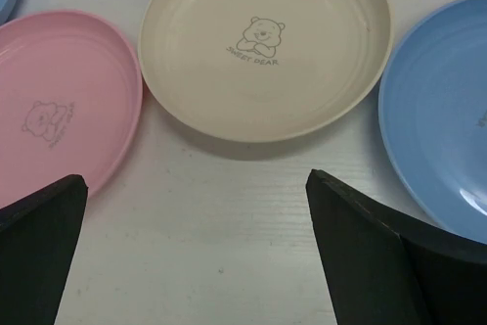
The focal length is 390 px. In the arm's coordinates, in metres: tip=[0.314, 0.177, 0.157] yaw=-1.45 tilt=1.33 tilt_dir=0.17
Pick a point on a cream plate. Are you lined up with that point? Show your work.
Cream plate: at (265, 35)
Going straight down, the gripper lands at: (242, 241)
Offset right in the image ≈ 0.027 m
Offset up in the image ≈ 0.166 m
Image right, in the arm's axes = (cos(yaw), sin(yaw)) = (cos(-1.45), sin(-1.45)) = (0.121, -0.993)
Image up, in the arm's axes = (-sin(yaw), cos(yaw)) = (0.993, 0.121)
Move = offset right × image right + offset up × image up = 0.027 × (0.121, -0.993) + 0.166 × (0.993, 0.121) = (0.168, -0.007) m
New position = tip + move = (0.314, 0.177) + (0.168, -0.007) = (0.482, 0.170) m
Length of the move = √(0.168² + (-0.007)²) = 0.168 m
Lined up (within 0.02 m)? 0.168 ≥ 0.02, so no
